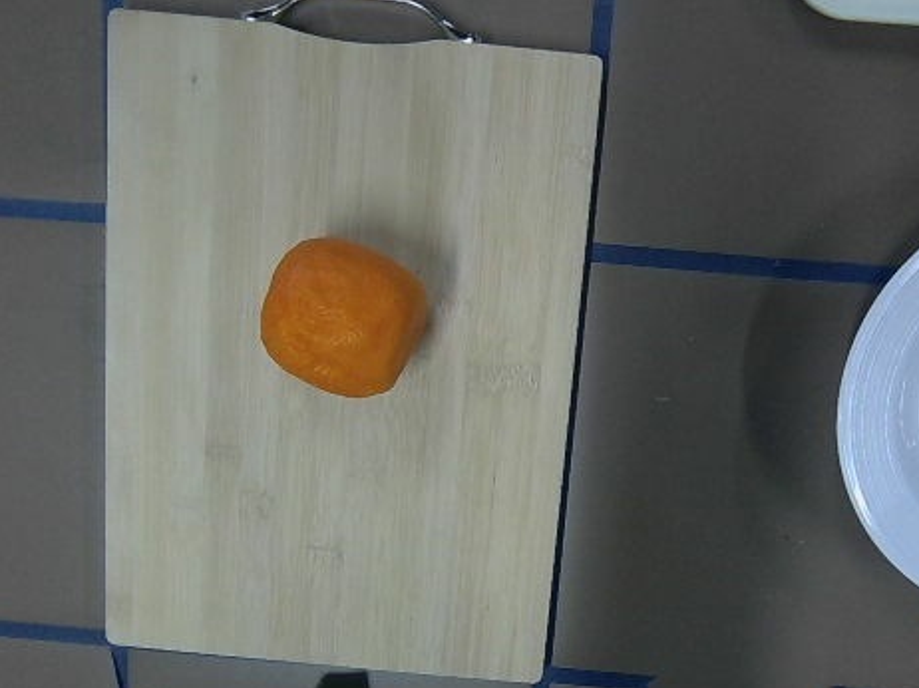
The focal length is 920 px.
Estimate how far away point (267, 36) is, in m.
0.455
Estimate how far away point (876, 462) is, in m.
0.469
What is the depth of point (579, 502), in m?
0.505
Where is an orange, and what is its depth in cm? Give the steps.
Location: (343, 309)
Edge pixels: (271, 281), (412, 351)
Size in pixels = √((412 − 271)² + (351 − 281)²) = 157 px
True size ≈ 7.1 cm
Depth = focal length × true size / size in pixels = 920 × 7.1 / 157 = 41.6 cm
